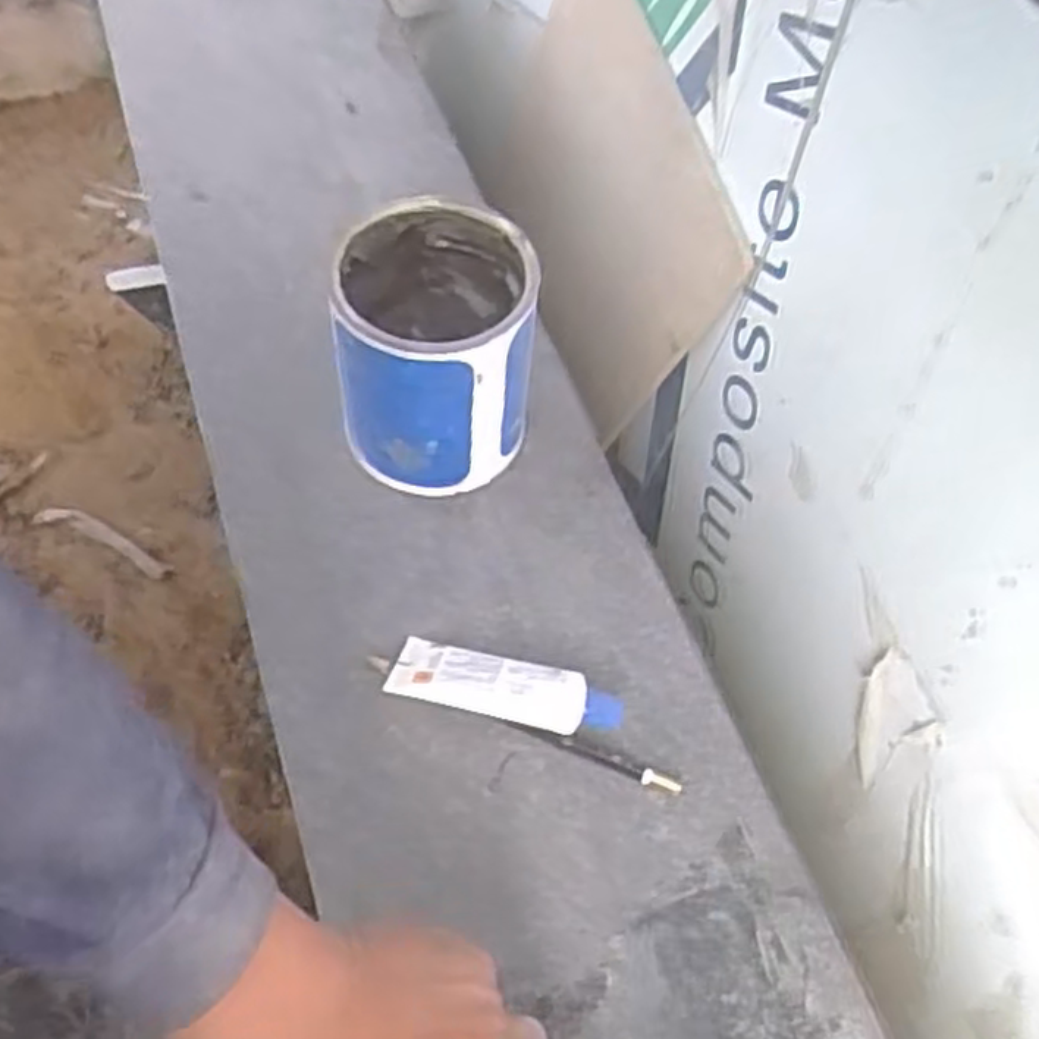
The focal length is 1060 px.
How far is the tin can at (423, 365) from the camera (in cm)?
55.4
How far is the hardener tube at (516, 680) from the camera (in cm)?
50.8
